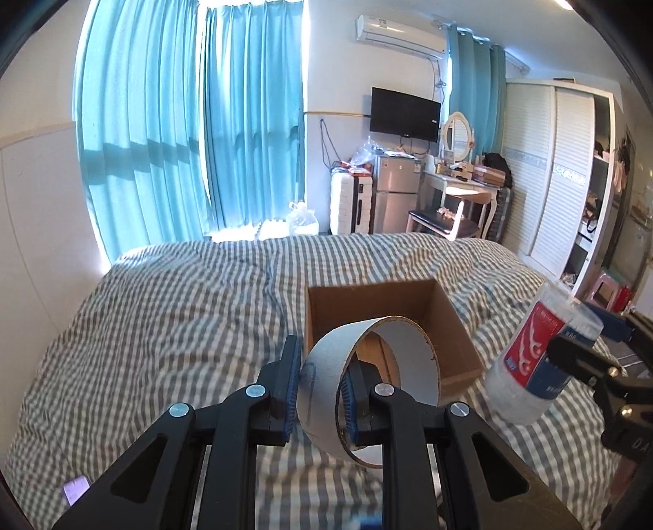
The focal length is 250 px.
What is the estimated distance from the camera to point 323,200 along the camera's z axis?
2303 millimetres

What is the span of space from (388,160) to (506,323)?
178.1 cm

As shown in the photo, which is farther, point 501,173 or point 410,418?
point 501,173

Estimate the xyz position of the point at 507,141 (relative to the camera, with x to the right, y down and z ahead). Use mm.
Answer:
(2176, -1583, 1911)

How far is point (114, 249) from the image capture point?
2.765ft

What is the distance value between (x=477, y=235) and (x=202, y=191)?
232.1 cm

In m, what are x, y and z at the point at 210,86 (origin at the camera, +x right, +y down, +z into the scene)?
(-0.938, -1.714, 1.580)

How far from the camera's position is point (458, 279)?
596mm

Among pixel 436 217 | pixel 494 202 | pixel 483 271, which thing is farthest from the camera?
pixel 494 202

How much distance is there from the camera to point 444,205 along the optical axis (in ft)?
6.31

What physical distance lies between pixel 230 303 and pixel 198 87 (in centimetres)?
209.9

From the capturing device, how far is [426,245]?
0.69 metres

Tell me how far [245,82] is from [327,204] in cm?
143.6

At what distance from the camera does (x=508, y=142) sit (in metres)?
1.90

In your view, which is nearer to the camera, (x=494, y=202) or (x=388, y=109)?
(x=388, y=109)

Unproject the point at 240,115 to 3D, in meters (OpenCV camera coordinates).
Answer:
(-0.675, -1.467, 1.814)

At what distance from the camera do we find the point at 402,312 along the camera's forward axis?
0.42 metres

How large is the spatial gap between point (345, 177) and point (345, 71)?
1.07m

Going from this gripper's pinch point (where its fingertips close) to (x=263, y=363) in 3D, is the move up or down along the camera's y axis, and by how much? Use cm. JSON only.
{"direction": "down", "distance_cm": 9.5}

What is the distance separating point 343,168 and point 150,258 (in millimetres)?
1779

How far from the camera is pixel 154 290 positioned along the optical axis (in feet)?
1.45

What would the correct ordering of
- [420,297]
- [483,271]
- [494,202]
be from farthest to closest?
[494,202] → [483,271] → [420,297]

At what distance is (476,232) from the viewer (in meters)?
1.58

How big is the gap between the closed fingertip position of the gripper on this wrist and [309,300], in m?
0.26

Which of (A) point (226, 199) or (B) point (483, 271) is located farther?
(A) point (226, 199)

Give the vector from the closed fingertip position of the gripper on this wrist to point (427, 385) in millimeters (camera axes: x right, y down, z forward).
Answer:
(67, 28, 0)

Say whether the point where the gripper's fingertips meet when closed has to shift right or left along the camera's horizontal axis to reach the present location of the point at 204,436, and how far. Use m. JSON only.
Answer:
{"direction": "left", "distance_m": 0.035}
